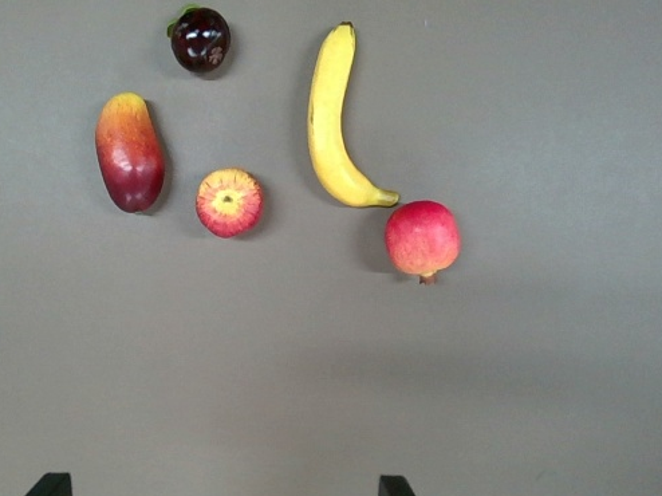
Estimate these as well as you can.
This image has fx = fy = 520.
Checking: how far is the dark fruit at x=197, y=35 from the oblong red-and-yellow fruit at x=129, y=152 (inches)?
5.2 inches
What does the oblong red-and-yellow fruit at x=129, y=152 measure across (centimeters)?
6.6 centimeters
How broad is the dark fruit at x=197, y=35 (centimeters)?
6.1 centimeters
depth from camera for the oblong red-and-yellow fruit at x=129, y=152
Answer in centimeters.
52.6 centimeters
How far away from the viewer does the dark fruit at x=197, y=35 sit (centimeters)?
50.9 centimeters
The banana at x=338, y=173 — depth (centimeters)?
54.0 centimeters
